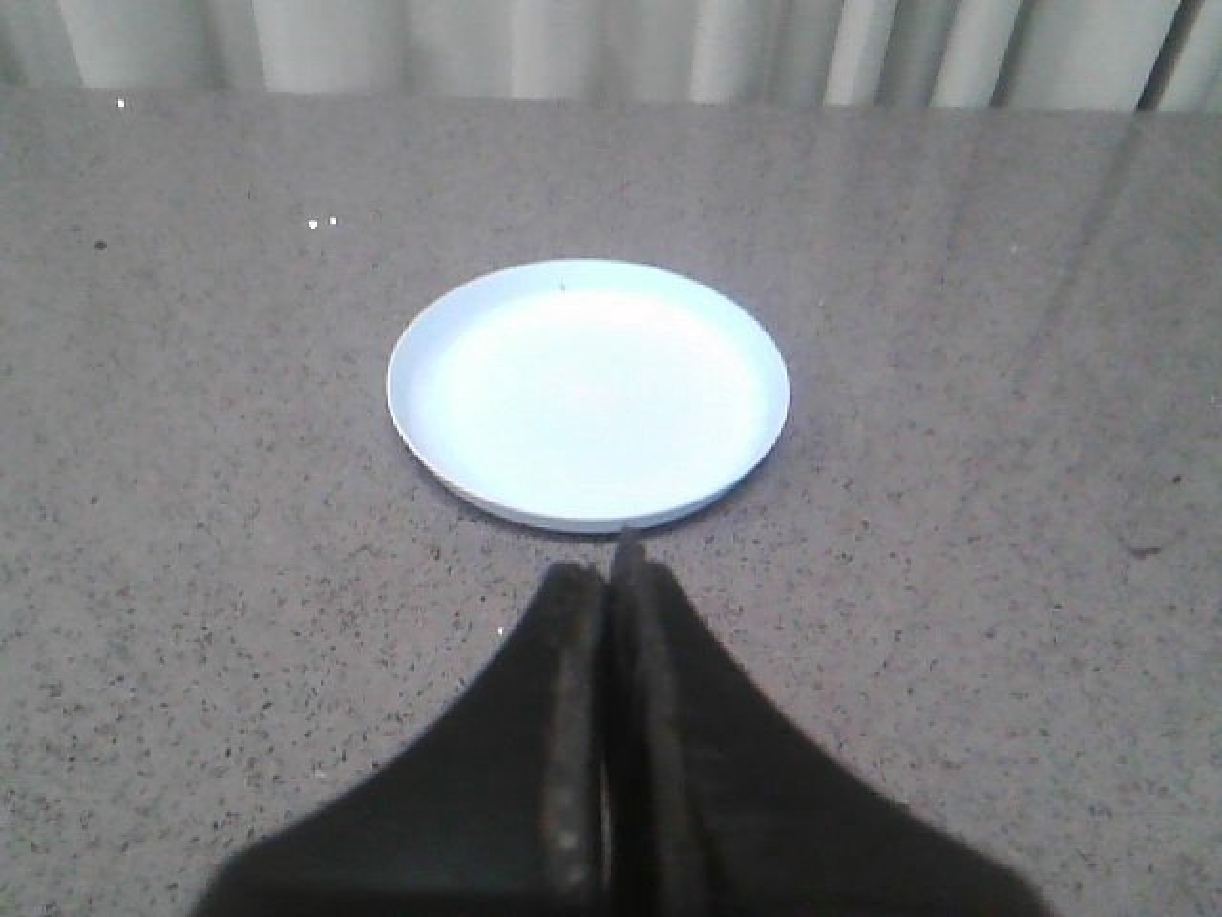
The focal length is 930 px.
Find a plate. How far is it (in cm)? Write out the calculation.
Pixel: (587, 392)
Edge pixels: (386, 396), (791, 396)
Apparent span = 791 − 386 = 405 px
Actual span ≈ 17.9 cm
Depth = focal length × actual span ÷ apparent span = 930 × 17.9 ÷ 405 = 41.1 cm
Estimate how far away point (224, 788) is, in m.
0.301
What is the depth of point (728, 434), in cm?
42.5
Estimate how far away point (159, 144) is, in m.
0.614
